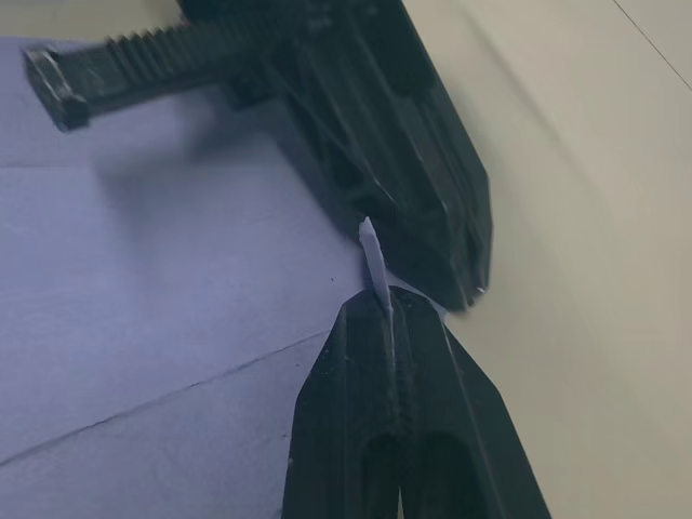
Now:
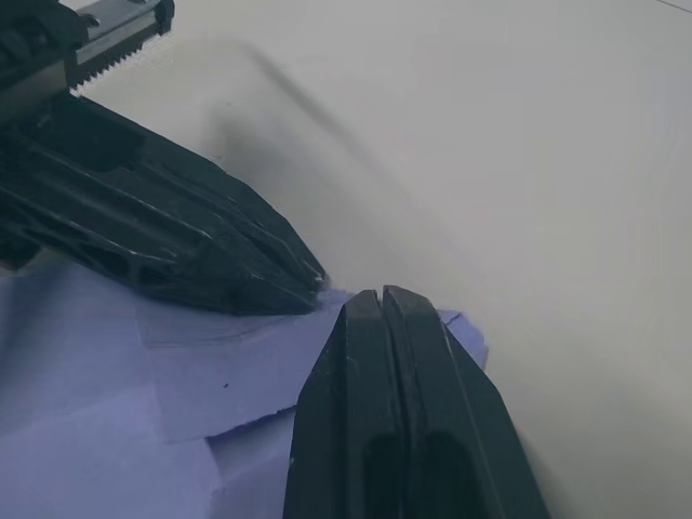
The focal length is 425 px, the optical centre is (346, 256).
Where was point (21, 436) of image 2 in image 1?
[50, 170]
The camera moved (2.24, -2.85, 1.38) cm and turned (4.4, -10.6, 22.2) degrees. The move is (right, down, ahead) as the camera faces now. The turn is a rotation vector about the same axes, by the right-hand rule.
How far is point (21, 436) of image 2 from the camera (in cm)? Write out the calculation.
Match in image 1: (50, 170)
Lens distortion: small
With the camera's turn undone = (50, 170) rotated by (-4.4, 10.6, -22.2) degrees = (150, 301)
Parallax in y = 301 − 436 = -135 px
Pixels from centre = 301 − 256 = 45 px
Depth = (focal length × move down − pixels from centre × move ahead) / parallax = (425 × (-2.85) − 45 × 1.38) / (-135) = (-1211.25 − 62.1) / (-135) = -1273.35 / (-135) = 9.4 cm
